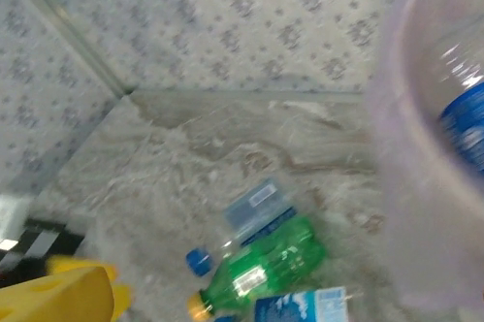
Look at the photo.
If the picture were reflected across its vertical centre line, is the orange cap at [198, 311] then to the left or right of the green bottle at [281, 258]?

Right

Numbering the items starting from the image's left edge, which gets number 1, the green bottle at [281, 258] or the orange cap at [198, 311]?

The orange cap

